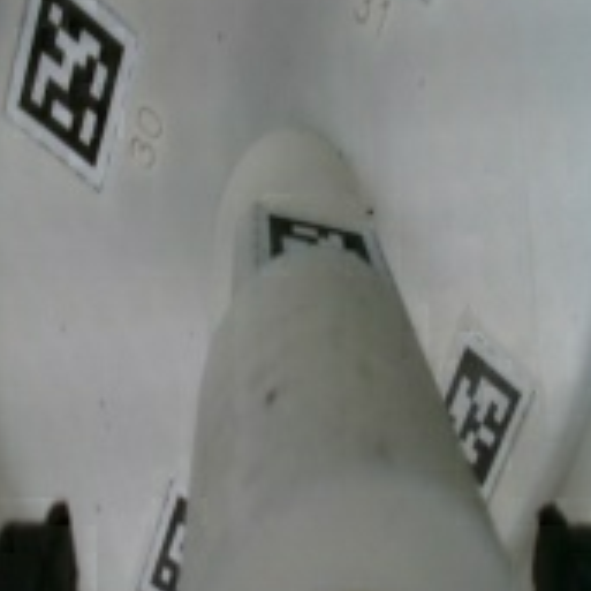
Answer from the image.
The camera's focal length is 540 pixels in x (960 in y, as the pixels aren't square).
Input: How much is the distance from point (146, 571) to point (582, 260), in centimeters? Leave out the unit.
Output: 13.8
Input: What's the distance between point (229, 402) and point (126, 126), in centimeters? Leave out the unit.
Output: 8.2
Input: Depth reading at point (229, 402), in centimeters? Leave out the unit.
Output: 7.3
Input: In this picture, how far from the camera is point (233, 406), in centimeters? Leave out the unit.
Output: 7.2
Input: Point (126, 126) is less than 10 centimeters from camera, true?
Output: No.
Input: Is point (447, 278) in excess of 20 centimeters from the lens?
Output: No.
